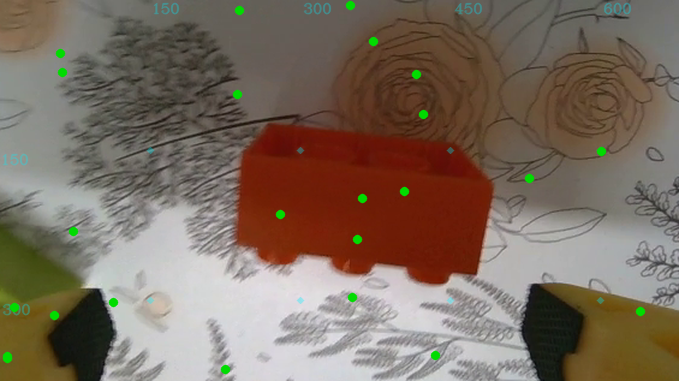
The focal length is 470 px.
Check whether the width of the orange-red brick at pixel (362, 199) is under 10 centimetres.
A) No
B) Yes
B)
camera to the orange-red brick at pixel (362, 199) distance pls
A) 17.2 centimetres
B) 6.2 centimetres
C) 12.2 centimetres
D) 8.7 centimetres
D)
